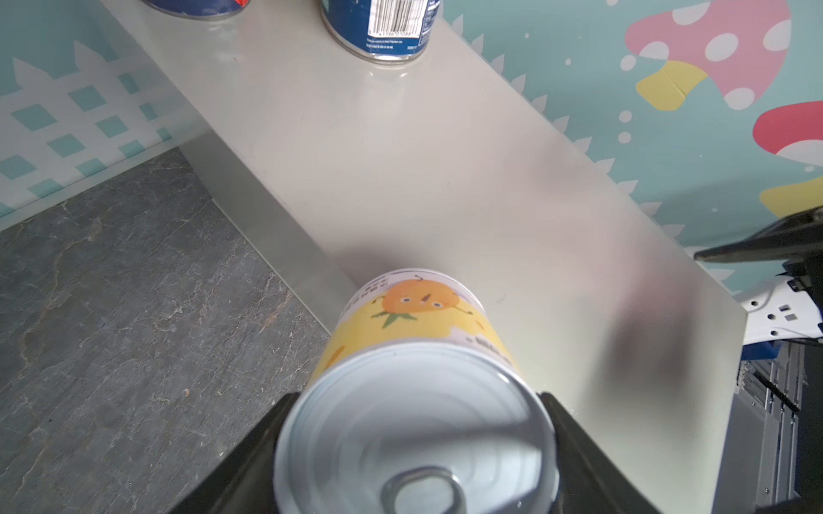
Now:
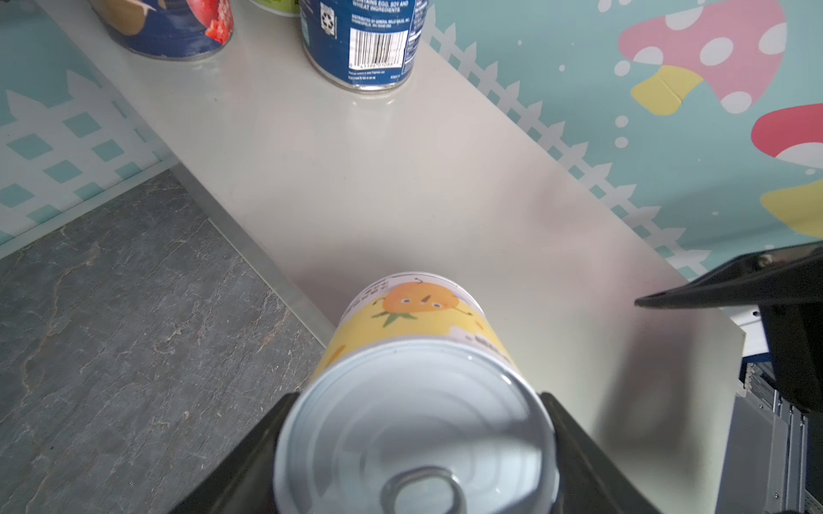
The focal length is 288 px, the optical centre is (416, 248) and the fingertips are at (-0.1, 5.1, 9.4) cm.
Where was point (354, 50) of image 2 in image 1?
[374, 16]
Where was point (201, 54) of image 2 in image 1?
[221, 14]
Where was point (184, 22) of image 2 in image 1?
out of view
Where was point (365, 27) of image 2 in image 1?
out of view
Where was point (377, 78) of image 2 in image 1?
[395, 47]
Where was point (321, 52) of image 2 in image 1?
[340, 18]
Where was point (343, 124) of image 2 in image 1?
[360, 91]
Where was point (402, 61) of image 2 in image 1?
[420, 32]
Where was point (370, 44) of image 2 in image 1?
[390, 10]
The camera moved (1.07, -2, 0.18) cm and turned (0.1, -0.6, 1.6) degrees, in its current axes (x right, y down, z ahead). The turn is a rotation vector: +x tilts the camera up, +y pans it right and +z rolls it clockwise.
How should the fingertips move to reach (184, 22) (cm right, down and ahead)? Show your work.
Match in image 1: out of view, so can't triangulate
Depth by eye ≈ 16.9 cm
Right of the camera ≈ -13.7 cm
Down from the camera ≈ -12.4 cm
Offset = (right, down, depth) − fingertips = (-13.7, -12.4, 16.9) − (-0.1, 5.1, 9.4) = (-13.6, -17.5, 7.5) cm
Between the fingers? no
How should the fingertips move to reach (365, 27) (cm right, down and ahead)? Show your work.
Match in image 1: out of view, so can't triangulate
Depth by eye ≈ 17.3 cm
Right of the camera ≈ -3.1 cm
Down from the camera ≈ -12.4 cm
Offset = (right, down, depth) − fingertips = (-3.1, -12.4, 17.3) − (-0.1, 5.1, 9.4) = (-3.0, -17.5, 7.9) cm
Between the fingers? no
